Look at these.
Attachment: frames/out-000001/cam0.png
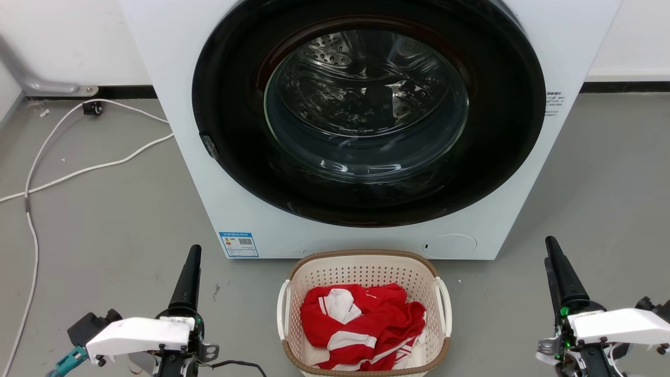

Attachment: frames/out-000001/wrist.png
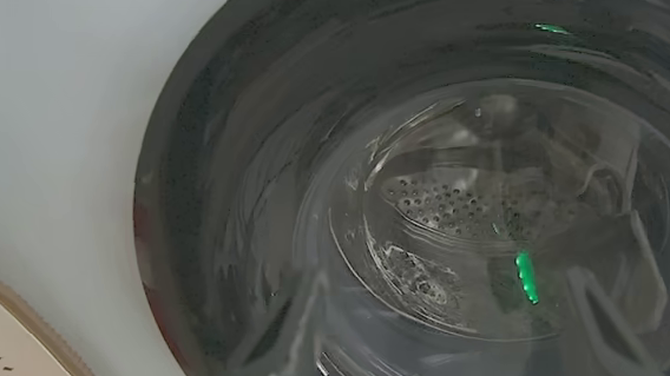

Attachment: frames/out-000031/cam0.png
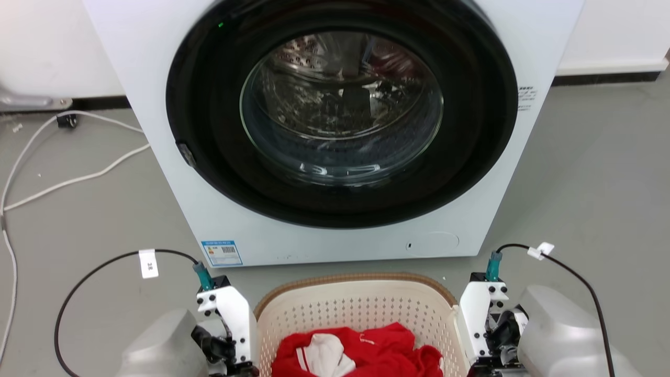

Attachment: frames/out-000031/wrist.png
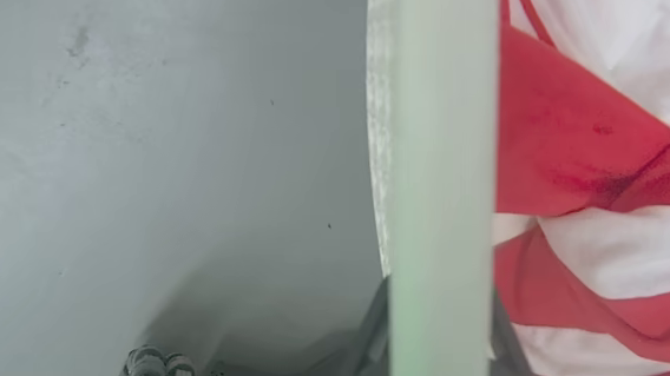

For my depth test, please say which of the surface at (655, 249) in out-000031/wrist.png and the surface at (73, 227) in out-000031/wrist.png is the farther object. surface at (73, 227) in out-000031/wrist.png
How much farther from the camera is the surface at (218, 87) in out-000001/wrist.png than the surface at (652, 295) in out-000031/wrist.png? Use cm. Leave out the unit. 16.5
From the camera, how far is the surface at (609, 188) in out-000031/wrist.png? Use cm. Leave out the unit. 20.7
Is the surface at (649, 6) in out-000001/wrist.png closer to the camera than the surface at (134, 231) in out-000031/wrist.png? Yes.
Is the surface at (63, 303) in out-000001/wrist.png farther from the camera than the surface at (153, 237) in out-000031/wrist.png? Yes.
